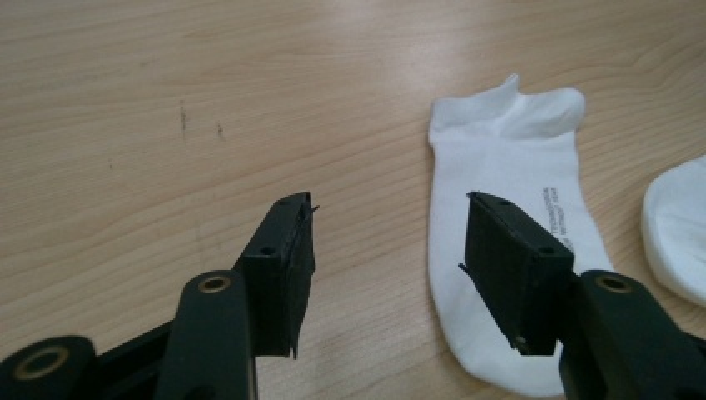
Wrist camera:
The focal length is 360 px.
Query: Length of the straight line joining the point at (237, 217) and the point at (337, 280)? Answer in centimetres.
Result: I'd say 6.2 cm.
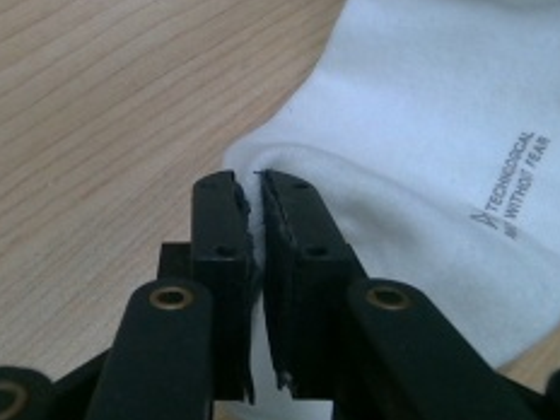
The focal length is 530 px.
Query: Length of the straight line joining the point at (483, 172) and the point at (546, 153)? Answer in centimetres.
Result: I'd say 1.8 cm.
